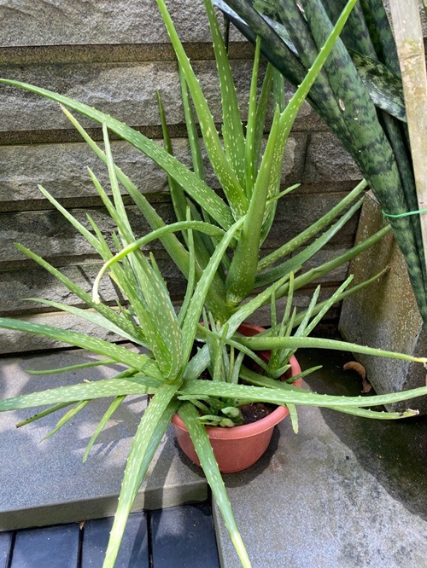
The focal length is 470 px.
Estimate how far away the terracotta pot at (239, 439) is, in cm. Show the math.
Edge pixels: (264, 330), (179, 445)
Real size ≈ 28.6 cm
Apparent size = sqrt((264 - 179)^2 + (445 - 330)^2) = 143 px
Distance = focal length * real size / apparent size = 470 * 28.6 / 143 = 94.0 cm
